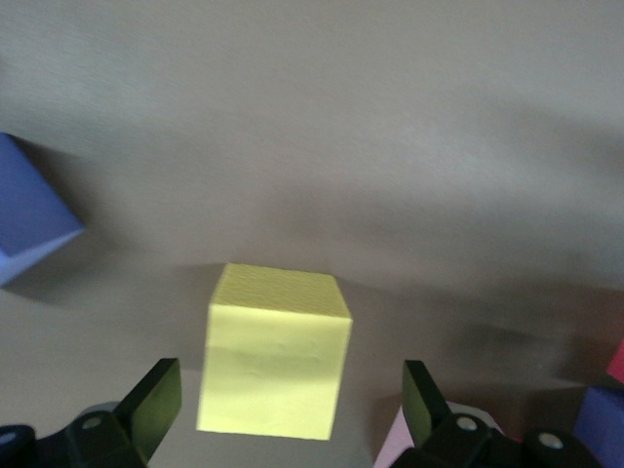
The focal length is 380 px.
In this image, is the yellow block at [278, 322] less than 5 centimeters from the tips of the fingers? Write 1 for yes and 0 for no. 1
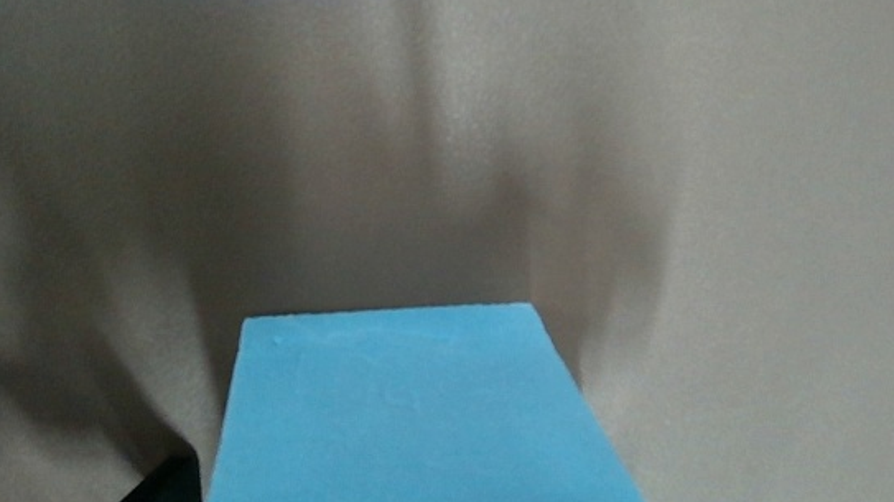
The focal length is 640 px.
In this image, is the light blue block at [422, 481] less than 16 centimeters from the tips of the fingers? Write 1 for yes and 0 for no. 1
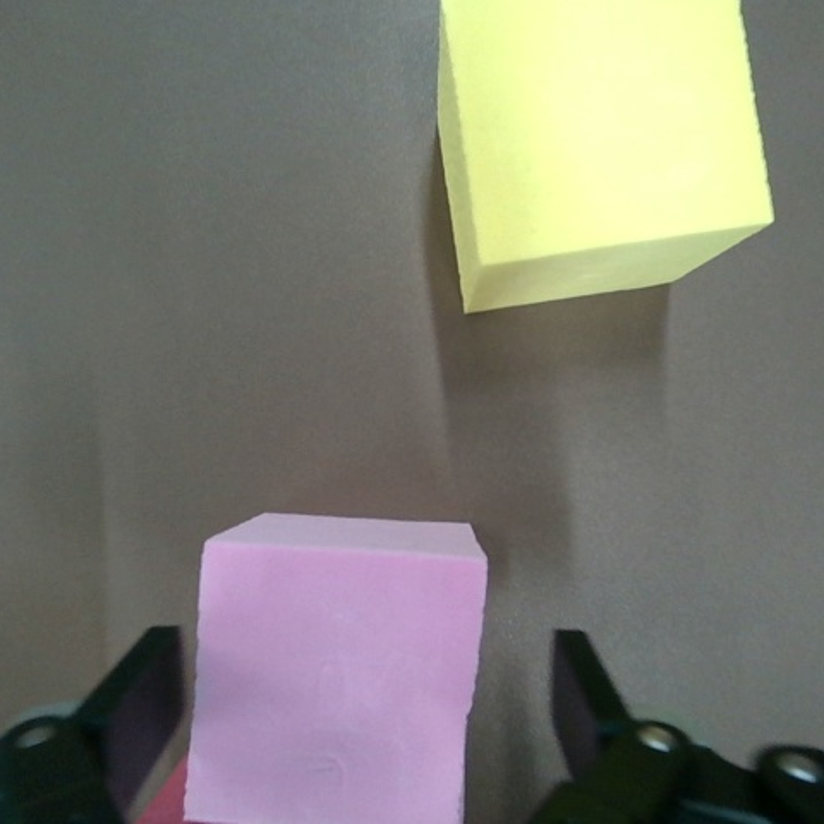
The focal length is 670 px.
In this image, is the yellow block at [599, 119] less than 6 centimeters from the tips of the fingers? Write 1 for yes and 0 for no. 0
